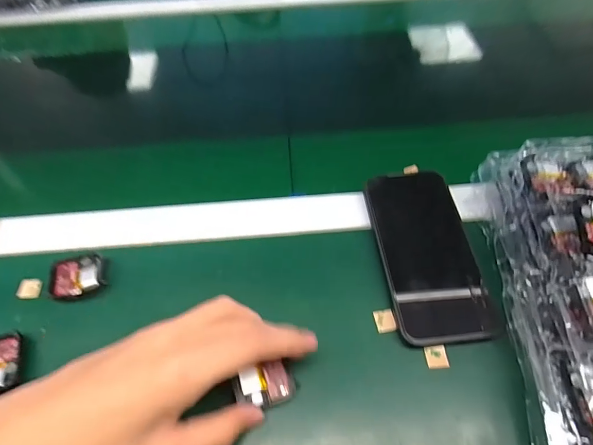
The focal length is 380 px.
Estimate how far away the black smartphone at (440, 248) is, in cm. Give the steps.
Edge pixels: (410, 173), (455, 343)
Actual size across the line of sight: about 14.9 cm
Apparent size = sqrt((455 - 410)^2 + (343 - 173)^2) = 176 px
Depth = focal length * actual size / apparent size = 380 * 14.9 / 176 = 32.2 cm
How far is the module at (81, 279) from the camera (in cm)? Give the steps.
Edge pixels: (49, 277), (105, 277)
Actual size across the line of sight: about 4.7 cm
Apparent size = 105 - 49 = 56 px
Depth = focal length * actual size / apparent size = 380 * 4.7 / 56 = 31.9 cm
